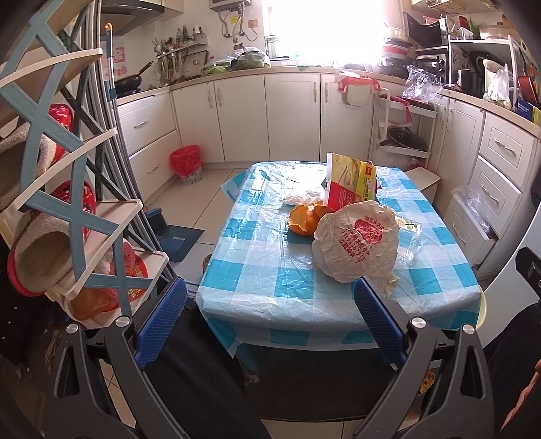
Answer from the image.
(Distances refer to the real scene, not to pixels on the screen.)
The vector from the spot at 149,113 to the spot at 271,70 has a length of 88.0 cm.
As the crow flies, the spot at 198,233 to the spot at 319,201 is 80.3 cm.
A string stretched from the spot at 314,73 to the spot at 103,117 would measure 121.8 cm.
